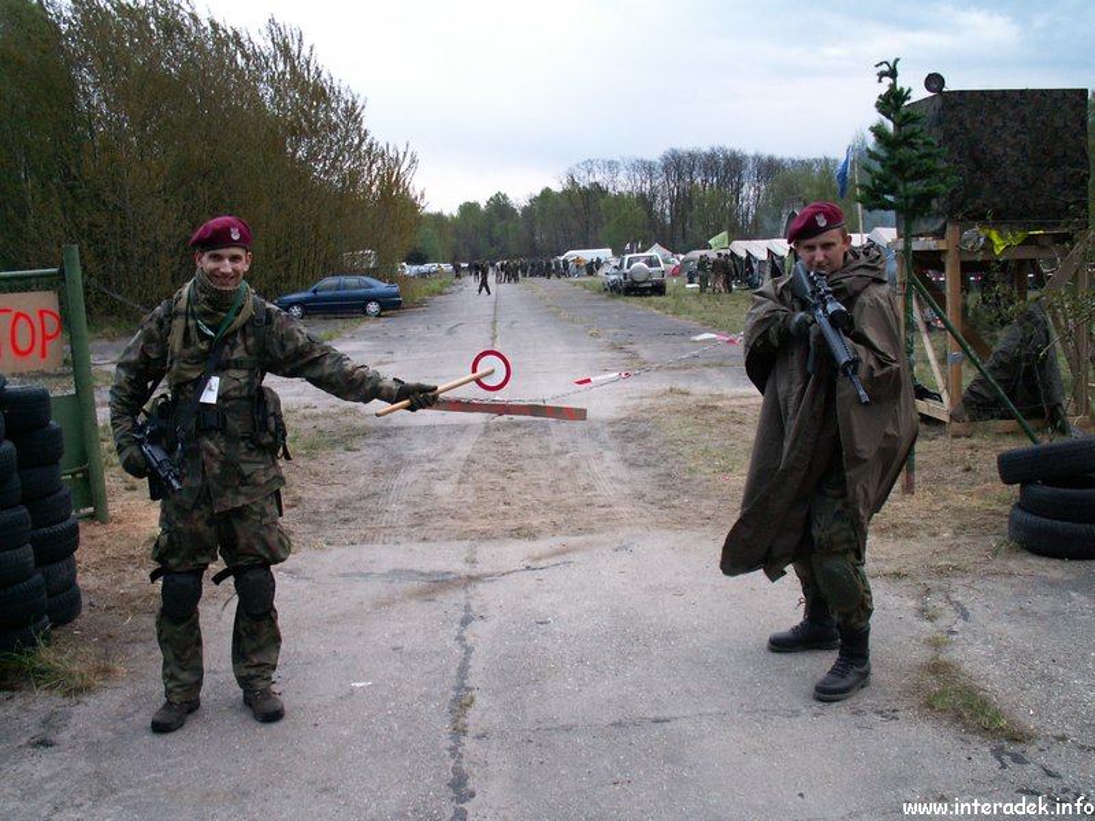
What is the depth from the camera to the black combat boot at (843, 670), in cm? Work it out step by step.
Edges: (866, 626), (832, 702)
True span parallel to the image plane ≈ 31.7 cm
Span in the image = sqrt((866 - 832)^2 + (702 - 626)^2) = 83 px
Focal length ≈ 1110 px
Distance from the camera = focal length * true span / span in the image = 1110 * 31.7 / 83 = 423.9 cm
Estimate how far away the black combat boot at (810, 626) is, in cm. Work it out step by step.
Edges: (768, 637), (839, 637)
True span parallel to the image plane ≈ 30.0 cm
Span in the image = 839 - 768 = 71 px
Distance from the camera = focal length * true span / span in the image = 1110 * 30.0 / 71 = 469.0 cm
